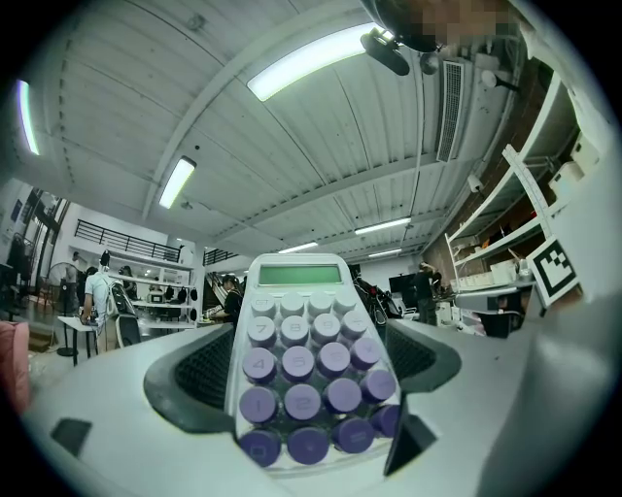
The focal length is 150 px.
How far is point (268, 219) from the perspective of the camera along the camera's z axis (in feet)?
9.310

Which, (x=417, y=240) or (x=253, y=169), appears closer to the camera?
(x=253, y=169)

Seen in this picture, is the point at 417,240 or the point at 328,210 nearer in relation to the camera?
the point at 328,210

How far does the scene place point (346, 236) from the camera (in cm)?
412.2

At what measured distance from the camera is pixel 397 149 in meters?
1.554

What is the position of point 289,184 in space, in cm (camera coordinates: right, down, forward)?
(-32.5, -106.3, 223.1)

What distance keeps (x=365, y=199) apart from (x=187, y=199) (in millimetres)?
3342

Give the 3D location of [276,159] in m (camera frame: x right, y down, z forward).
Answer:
(-0.435, -1.211, 1.739)

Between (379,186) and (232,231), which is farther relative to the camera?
(232,231)

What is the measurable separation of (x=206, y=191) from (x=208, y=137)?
1.087m

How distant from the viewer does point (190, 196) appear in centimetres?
212.9

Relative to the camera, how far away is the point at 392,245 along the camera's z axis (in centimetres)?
485.2

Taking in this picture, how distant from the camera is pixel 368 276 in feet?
17.572

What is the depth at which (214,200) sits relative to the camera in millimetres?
2368

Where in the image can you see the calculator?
(305, 363)

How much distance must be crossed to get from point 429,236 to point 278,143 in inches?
217.12

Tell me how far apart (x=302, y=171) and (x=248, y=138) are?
863 mm

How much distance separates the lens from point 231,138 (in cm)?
134.0
